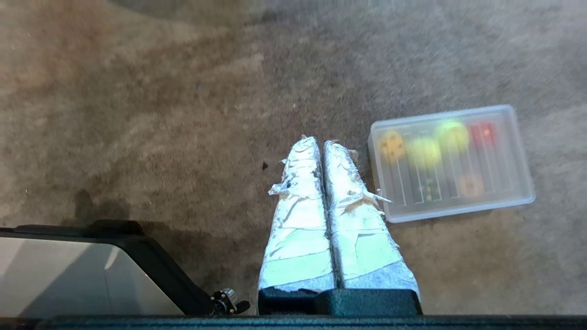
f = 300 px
The point at 565,58 lies at roughly sixty-four centimetres from the camera.
Along the camera's viewing axis, the point at 265,103 is sixty-three centimetres out.
In this image, the depth of the point at 127,115 is roughly sixty-three centimetres.
The point at 487,221 appears at a camera distance of sixty centimetres.
The distance separating the point at 233,176 and the point at 265,103 is roughly seventeen centimetres.
The vector from the point at 490,27 to the point at 565,58 has a length of seventeen centimetres.
distance from the point at 127,115 to the point at 487,221 is roughly seventy-nine centimetres
The point at 490,27 appears at a camera distance of sixty-five centimetres.
